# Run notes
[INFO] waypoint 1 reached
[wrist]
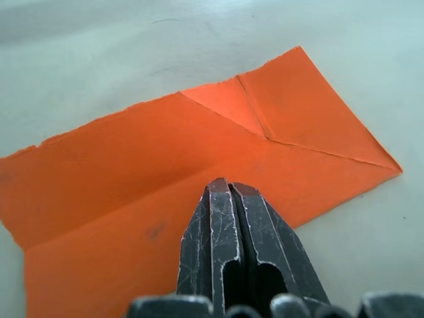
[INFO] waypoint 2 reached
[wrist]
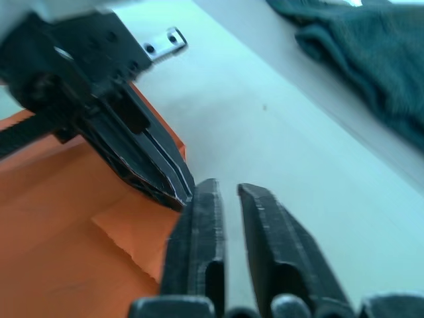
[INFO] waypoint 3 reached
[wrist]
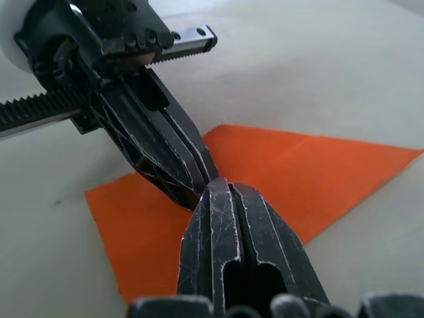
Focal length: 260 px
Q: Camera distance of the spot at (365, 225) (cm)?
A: 10.9
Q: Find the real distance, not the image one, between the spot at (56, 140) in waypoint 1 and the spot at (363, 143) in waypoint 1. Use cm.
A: 13.6
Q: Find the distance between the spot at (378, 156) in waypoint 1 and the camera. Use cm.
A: 11.5
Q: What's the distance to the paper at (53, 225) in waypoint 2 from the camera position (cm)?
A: 15.3
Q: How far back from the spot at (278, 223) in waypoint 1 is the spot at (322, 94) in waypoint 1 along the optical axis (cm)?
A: 6.4
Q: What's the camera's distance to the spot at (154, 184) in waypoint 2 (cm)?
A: 12.8
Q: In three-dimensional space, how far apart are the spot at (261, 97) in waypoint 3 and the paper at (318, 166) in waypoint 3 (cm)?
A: 6.2
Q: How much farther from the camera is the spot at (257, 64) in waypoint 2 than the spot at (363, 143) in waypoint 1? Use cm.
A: 15.9
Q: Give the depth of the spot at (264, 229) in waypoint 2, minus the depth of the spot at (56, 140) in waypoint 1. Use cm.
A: -3.9
